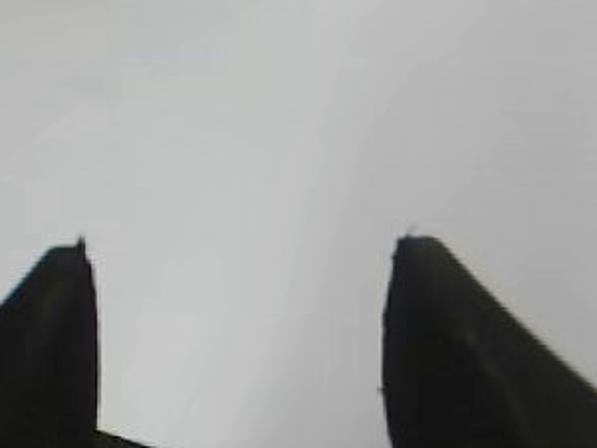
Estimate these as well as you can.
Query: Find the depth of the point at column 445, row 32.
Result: Depth: 34 centimeters.
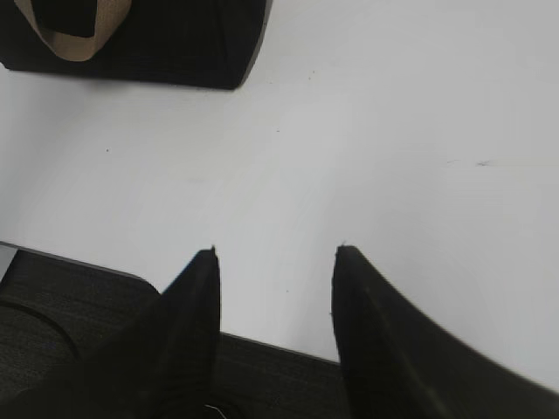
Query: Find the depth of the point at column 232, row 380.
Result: Depth: 92 centimeters.
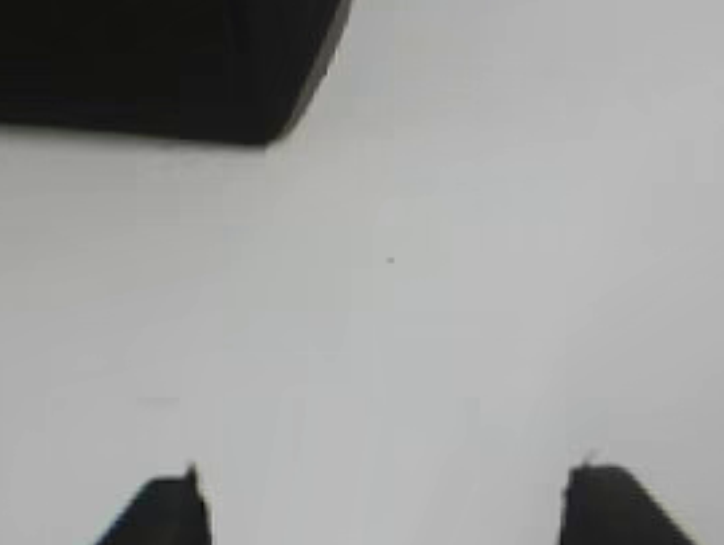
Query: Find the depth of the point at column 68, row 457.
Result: Depth: 36 centimeters.
